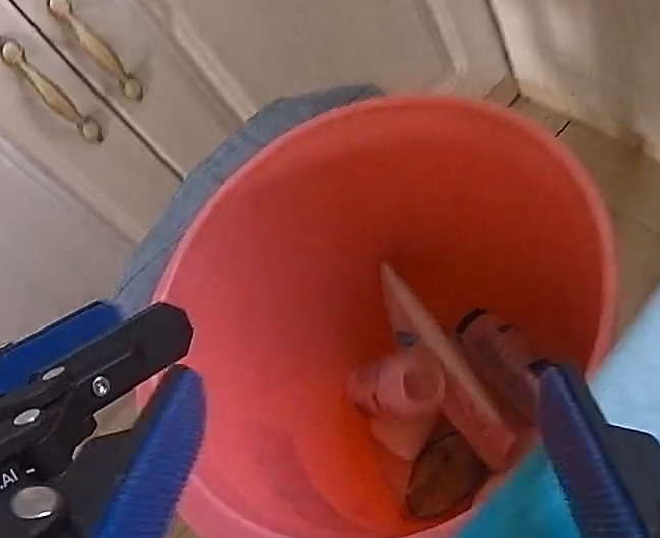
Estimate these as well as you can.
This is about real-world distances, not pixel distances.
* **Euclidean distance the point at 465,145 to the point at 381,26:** 400 mm.
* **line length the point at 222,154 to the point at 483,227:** 162 mm.
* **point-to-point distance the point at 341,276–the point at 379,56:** 363 mm.
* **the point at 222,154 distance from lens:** 375 mm.
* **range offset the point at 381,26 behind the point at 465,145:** 346 mm.
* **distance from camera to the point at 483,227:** 343 mm.
